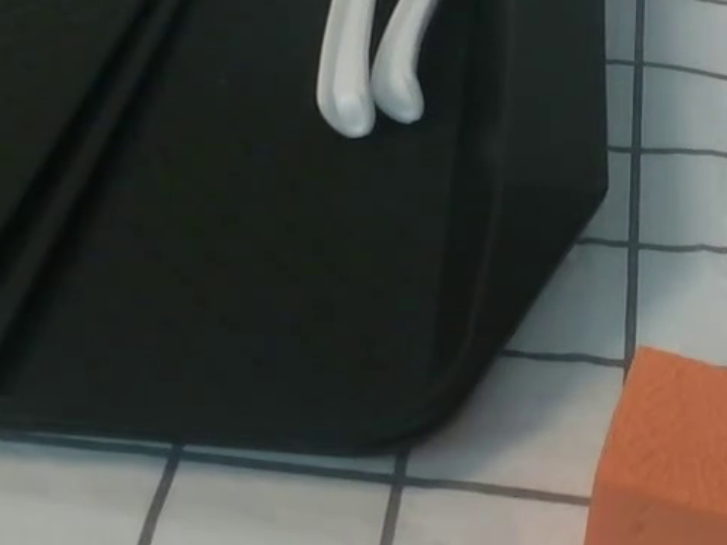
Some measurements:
* **the orange cube @ x=697, y=489 z distance from camera:** 24 cm
* **the surface at x=118, y=111 → the orange cube @ x=697, y=489 length:** 20 cm
* **the surface at x=305, y=18 range from camera:** 40 cm
* **lens-to-surface at x=617, y=93 distance:** 38 cm
* **the surface at x=21, y=0 observed depth:** 41 cm
* **the surface at x=376, y=399 distance from lens:** 30 cm
